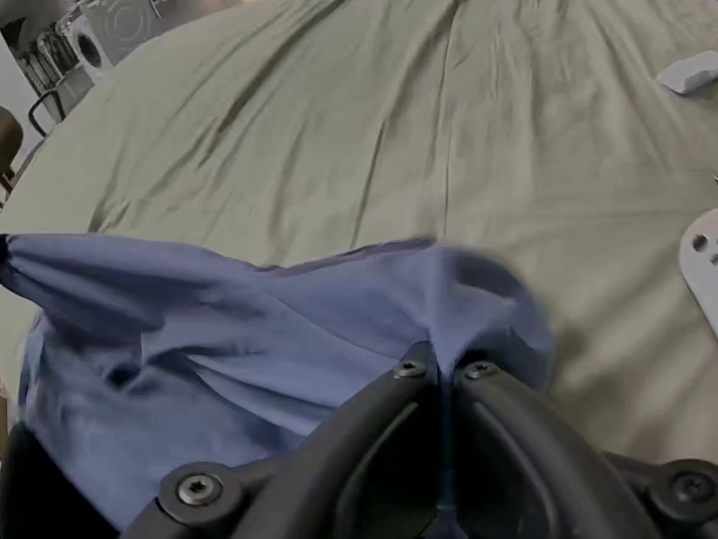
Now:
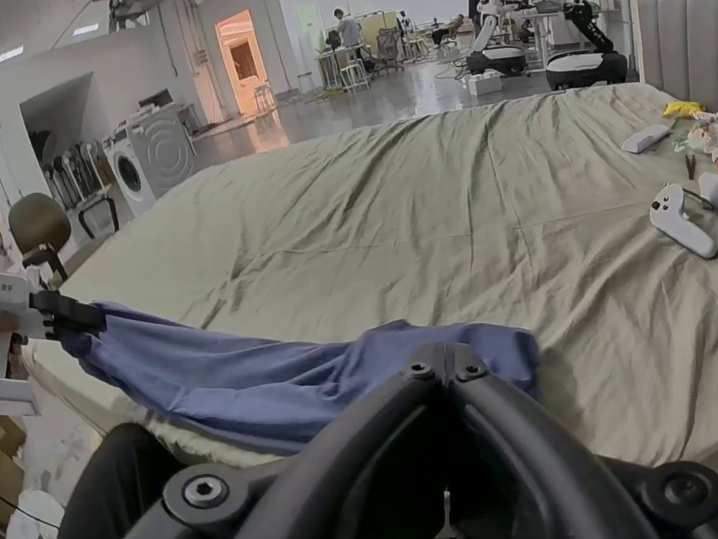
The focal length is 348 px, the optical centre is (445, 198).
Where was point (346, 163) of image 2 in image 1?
[262, 41]
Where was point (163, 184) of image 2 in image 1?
[122, 54]
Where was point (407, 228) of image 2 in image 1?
[276, 182]
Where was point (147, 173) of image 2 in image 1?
[106, 46]
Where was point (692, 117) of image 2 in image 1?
out of view
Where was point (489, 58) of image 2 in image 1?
out of view
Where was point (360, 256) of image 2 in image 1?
[205, 228]
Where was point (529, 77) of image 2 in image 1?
out of view
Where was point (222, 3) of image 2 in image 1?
out of view
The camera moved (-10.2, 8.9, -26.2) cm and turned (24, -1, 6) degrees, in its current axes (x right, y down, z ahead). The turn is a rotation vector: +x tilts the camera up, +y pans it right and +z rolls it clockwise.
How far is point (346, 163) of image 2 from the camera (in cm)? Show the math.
In image 1: (262, 41)
Lens distortion: too large to triangulate
Depth ≈ 93.2 cm
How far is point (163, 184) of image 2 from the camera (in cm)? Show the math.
In image 1: (122, 54)
Lens distortion: too large to triangulate
Depth ≈ 221.2 cm
